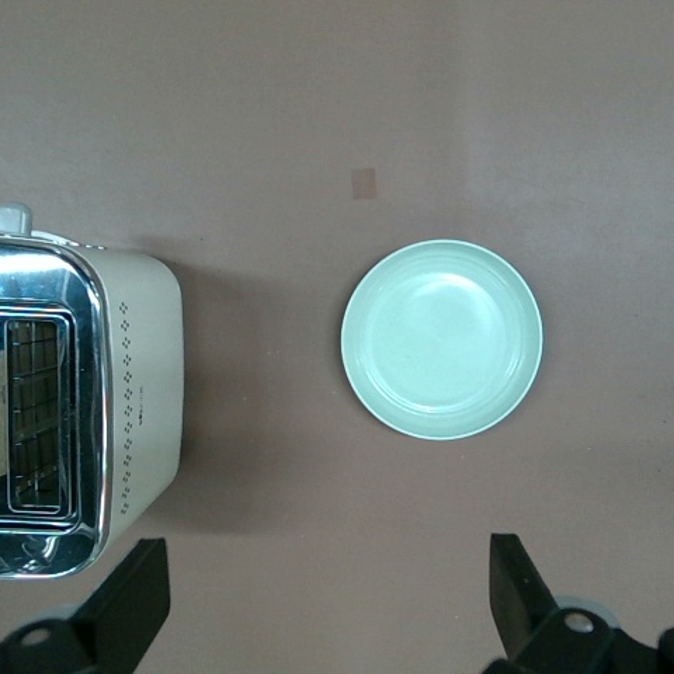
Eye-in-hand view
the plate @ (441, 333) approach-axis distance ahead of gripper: 0.393 meters.
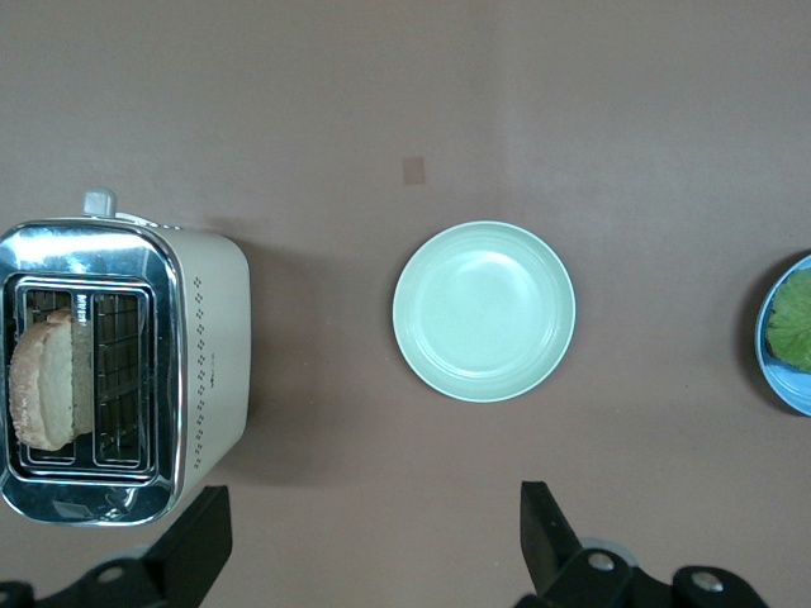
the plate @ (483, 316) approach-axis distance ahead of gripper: 0.391 meters.
